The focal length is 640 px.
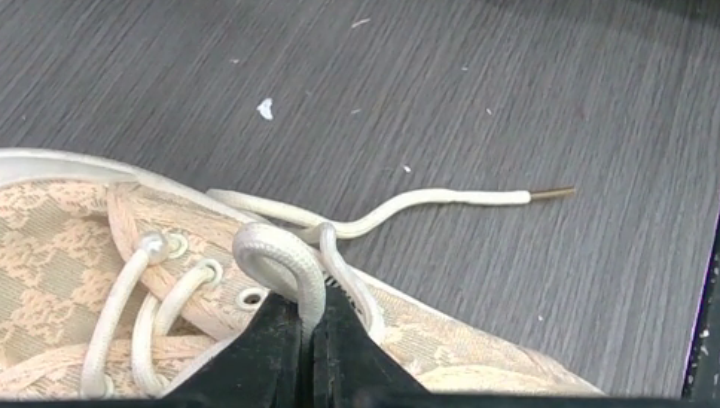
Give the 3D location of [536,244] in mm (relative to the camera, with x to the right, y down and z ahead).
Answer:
(70, 16, 261)

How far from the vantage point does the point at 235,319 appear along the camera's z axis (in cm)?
16.7

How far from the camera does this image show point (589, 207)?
0.898 ft

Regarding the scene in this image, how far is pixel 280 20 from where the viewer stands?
28.9 centimetres

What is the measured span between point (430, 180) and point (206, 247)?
0.368 ft

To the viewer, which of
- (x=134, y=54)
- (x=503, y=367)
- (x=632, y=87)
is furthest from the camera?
(x=632, y=87)

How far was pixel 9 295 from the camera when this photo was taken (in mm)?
176

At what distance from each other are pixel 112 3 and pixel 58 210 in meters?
0.129

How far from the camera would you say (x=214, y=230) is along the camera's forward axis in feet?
0.616

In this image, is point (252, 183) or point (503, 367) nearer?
point (503, 367)

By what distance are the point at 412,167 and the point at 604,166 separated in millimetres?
86

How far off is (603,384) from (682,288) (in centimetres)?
5.7

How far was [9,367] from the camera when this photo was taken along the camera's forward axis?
6.52 inches

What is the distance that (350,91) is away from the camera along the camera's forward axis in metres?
0.278

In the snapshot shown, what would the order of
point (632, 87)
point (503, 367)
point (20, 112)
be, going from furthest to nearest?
point (632, 87) → point (20, 112) → point (503, 367)

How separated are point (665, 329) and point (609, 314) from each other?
0.076ft

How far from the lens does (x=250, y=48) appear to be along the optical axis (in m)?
0.279

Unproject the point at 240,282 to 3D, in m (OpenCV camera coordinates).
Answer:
(-0.033, 0.022, 0.175)

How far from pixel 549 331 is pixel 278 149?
0.413 ft

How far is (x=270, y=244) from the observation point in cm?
11.3

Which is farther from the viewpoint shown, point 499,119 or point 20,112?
point 499,119

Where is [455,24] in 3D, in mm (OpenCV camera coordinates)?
(44, -83, 306)

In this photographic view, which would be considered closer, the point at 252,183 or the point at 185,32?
the point at 252,183
